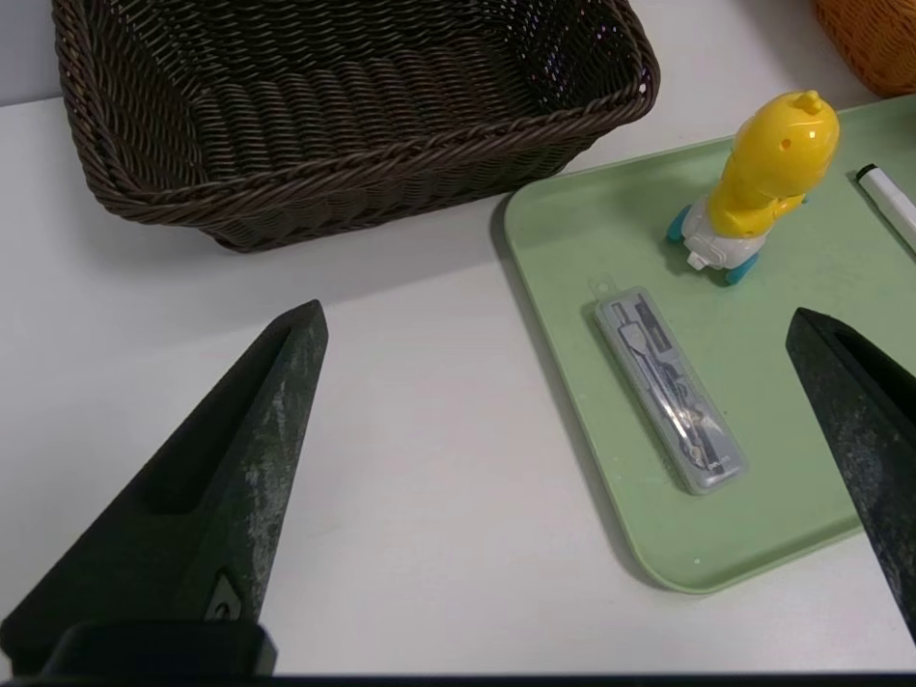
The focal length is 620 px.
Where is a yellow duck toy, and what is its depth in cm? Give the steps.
Pixel: (784, 145)
Edge pixels: (691, 265), (822, 101)
Apparent size = √((822 - 691)² + (265 - 101)²) = 210 px
Physical size ≈ 11.6 cm
Distance from the camera = focal length × physical size / apparent size = 620 × 11.6 / 210 = 34.2 cm
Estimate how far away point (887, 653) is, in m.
0.32
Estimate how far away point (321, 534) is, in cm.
32.6
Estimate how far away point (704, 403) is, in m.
0.36
